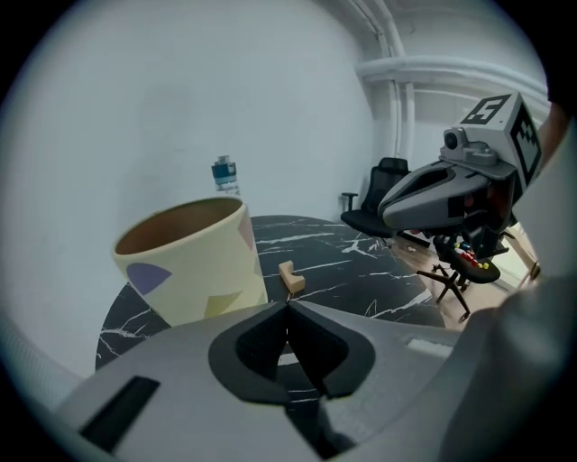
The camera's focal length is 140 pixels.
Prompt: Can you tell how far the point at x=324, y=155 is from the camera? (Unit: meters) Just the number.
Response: 0.955

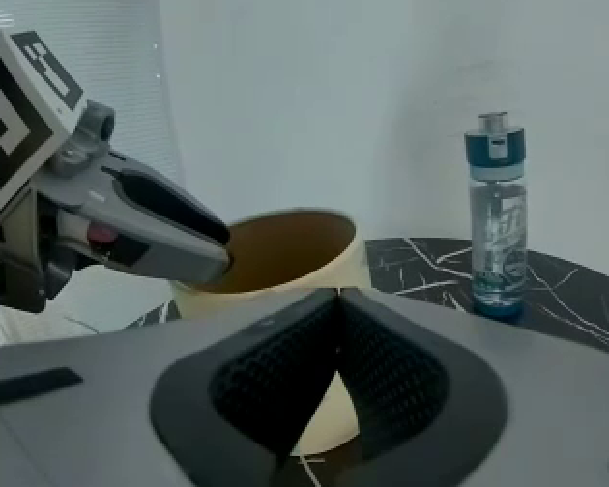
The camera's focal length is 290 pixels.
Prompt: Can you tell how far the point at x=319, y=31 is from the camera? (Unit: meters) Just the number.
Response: 0.619

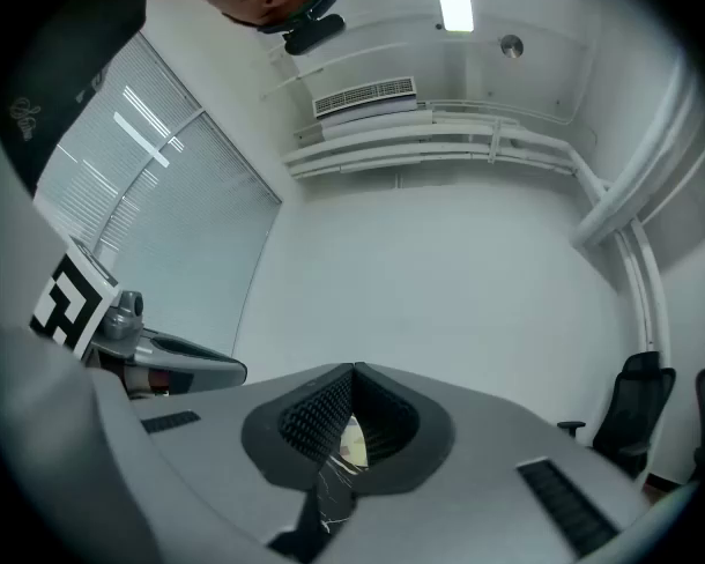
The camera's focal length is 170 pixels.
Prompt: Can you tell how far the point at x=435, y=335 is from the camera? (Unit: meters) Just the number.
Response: 1.058

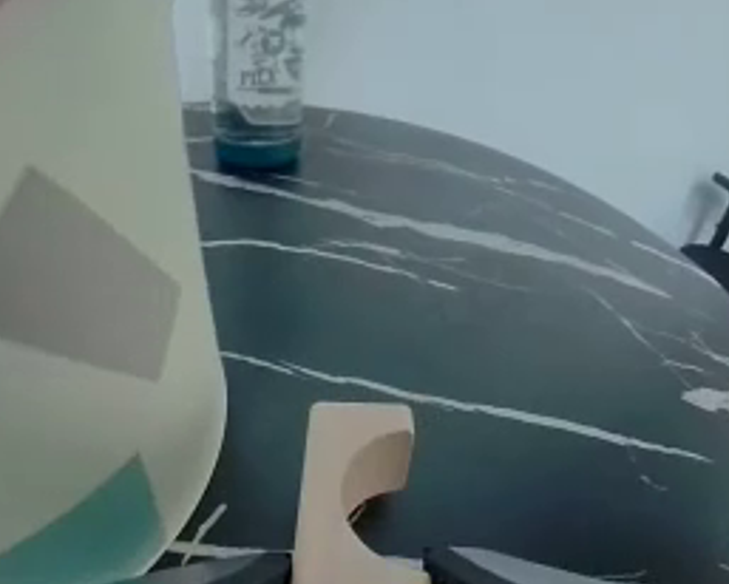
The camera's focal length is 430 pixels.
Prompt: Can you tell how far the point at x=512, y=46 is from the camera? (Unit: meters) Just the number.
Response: 0.610

